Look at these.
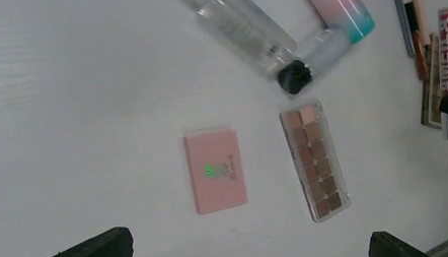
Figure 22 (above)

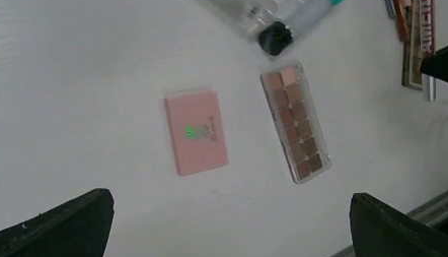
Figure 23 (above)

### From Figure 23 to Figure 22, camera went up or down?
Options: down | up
up

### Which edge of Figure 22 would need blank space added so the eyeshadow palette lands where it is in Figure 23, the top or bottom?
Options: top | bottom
bottom

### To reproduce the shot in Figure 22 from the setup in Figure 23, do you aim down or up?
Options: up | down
up

